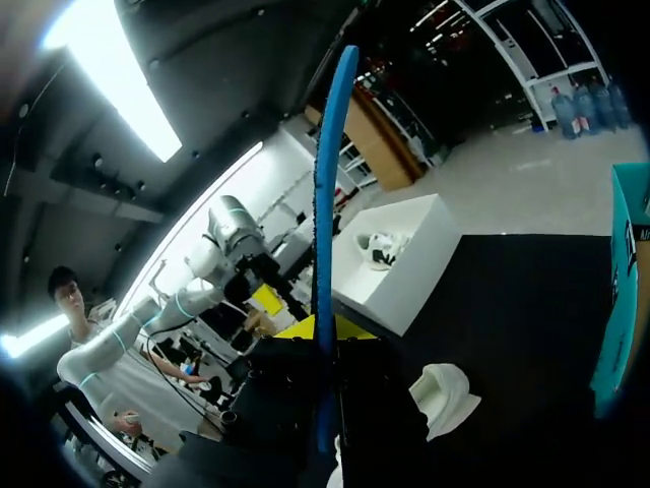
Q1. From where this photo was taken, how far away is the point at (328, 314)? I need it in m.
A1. 0.09

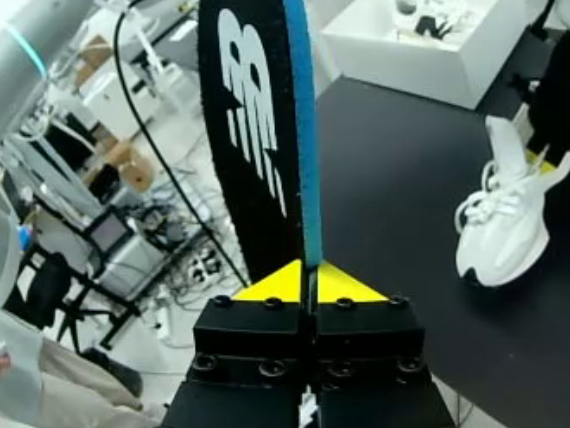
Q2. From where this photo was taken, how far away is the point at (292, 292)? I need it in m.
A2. 0.10

